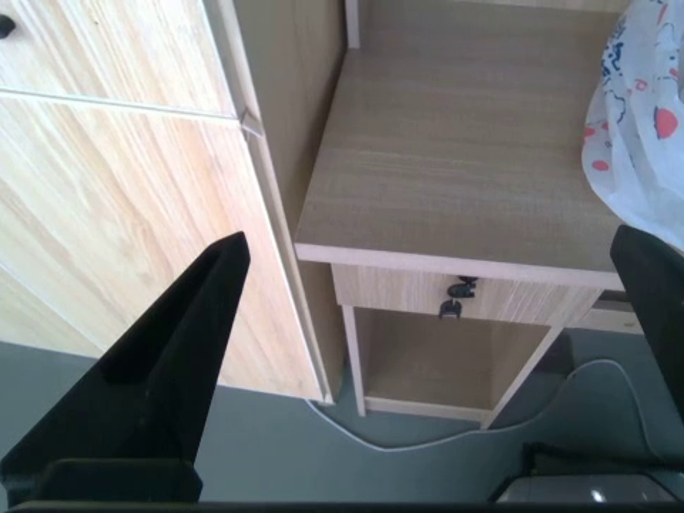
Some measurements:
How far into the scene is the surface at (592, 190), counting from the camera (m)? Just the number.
0.471
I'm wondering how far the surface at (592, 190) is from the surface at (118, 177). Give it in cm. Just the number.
47.6
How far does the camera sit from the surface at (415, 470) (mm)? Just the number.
962
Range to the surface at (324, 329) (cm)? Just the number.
79.4
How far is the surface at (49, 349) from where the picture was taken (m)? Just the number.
1.189
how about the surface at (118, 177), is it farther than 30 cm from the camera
yes
